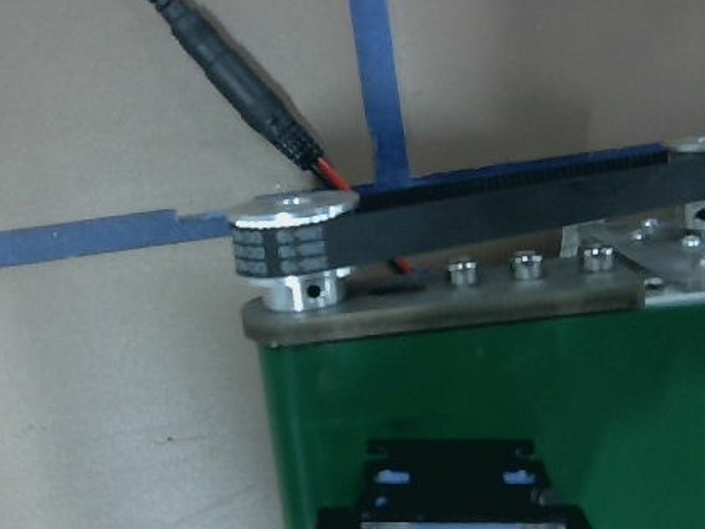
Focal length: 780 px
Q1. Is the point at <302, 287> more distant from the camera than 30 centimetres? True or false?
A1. false

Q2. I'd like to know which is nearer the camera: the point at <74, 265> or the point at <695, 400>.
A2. the point at <695, 400>

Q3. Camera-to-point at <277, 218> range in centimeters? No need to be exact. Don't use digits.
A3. fifteen centimetres

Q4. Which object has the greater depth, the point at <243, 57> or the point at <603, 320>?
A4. the point at <243, 57>

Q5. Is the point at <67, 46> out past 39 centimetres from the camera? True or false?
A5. false

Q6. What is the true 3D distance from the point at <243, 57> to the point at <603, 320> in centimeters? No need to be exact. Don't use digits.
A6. twelve centimetres

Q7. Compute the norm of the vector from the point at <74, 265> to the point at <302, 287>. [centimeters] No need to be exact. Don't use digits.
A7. ten centimetres

